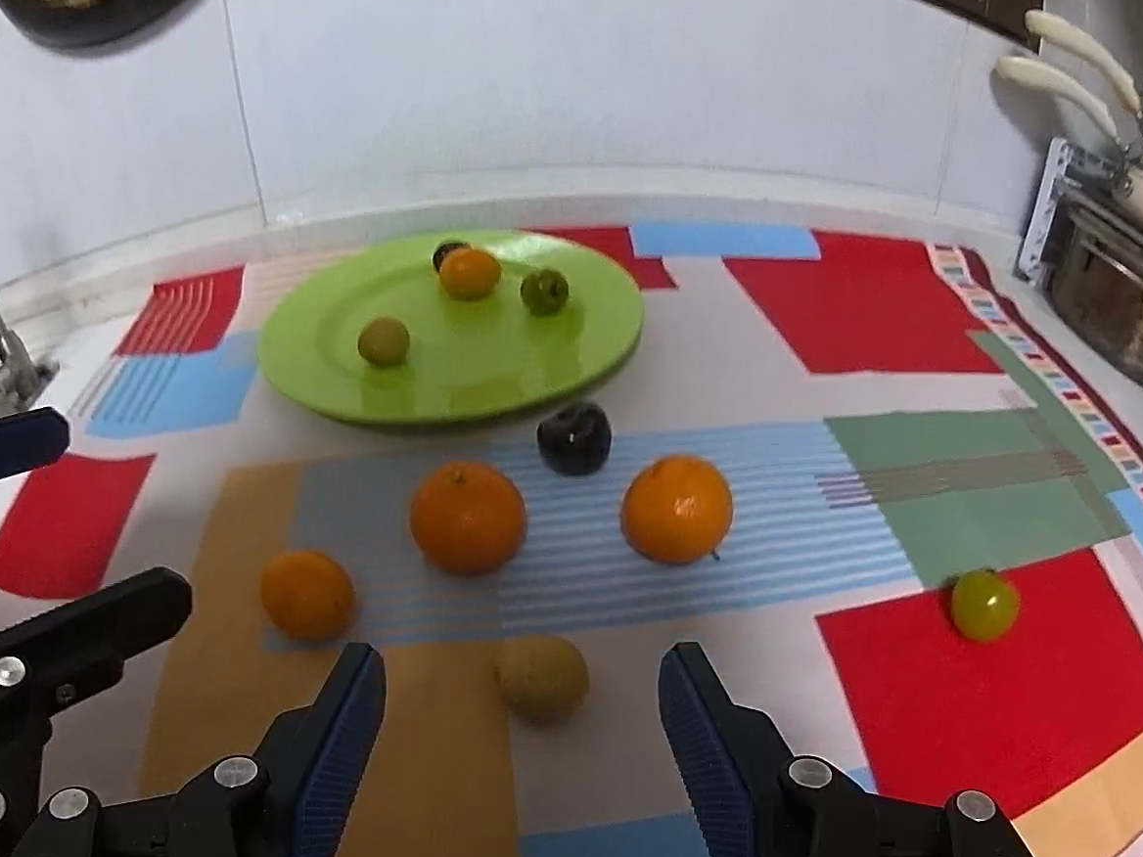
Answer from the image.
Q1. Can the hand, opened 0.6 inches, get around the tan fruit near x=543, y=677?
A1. no

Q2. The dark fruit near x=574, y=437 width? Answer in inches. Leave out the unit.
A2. 1.2

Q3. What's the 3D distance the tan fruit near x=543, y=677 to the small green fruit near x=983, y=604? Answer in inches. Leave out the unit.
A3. 6.4

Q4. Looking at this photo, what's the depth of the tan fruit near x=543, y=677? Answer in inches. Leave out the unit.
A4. 6.5

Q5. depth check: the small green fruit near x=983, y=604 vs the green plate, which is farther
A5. green plate

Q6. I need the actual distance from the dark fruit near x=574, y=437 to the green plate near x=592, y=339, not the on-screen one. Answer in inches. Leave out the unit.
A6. 3.6

